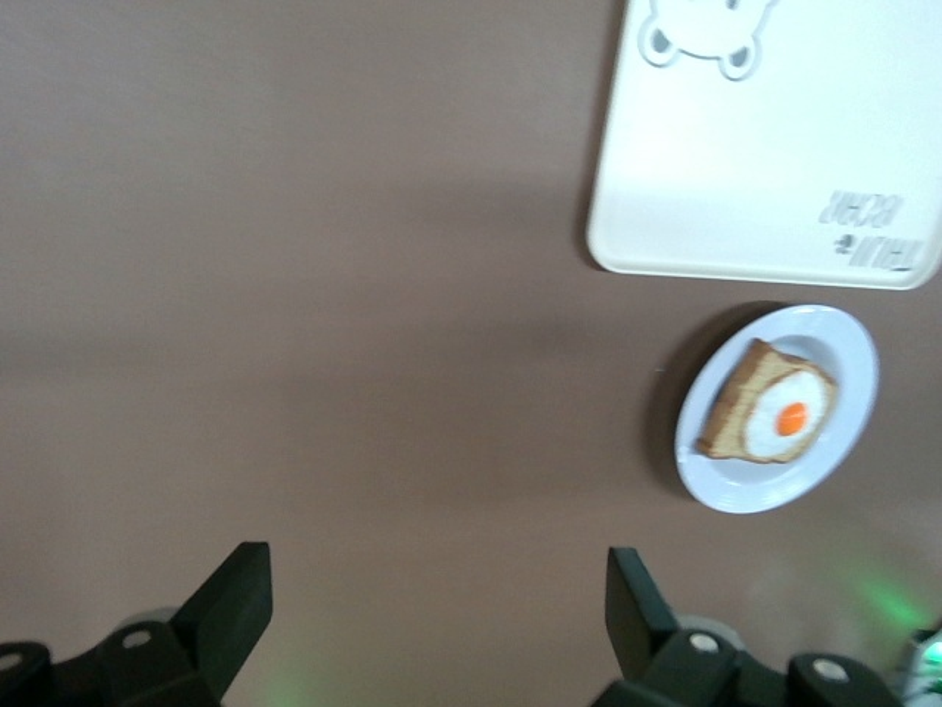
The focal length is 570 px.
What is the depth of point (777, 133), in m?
0.468
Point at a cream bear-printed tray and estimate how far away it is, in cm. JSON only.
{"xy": [773, 140], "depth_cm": 46.9}
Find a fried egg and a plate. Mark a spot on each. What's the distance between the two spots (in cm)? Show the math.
Fried egg: pixel (789, 411), depth: about 52.2 cm
Plate: pixel (822, 335), depth: about 52.3 cm
Gap in the image plane: about 7.7 cm
Depth gap = 52.3 - 52.2 = 0.1 cm
Distance = sqrt(gap in the image plane^2 + depth gap^2) = sqrt(7.7^2 + 0.1^2) = 7.7 cm
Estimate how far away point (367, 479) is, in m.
0.486
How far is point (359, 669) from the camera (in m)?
0.558
